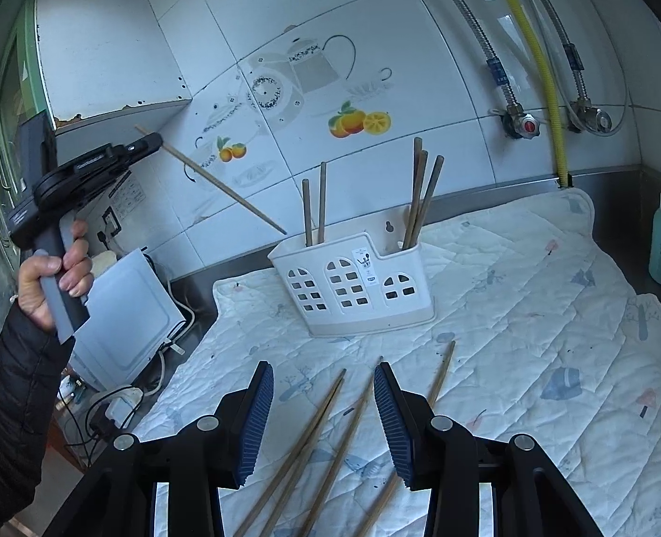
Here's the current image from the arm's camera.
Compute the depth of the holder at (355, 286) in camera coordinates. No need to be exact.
362 mm
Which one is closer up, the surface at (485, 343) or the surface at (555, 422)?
the surface at (555, 422)
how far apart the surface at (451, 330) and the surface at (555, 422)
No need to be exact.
176 mm
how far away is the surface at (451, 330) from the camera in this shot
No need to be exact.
327 mm
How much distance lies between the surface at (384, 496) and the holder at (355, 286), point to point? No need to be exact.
244 mm
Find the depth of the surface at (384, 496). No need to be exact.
178 mm
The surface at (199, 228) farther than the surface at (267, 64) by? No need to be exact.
228 mm
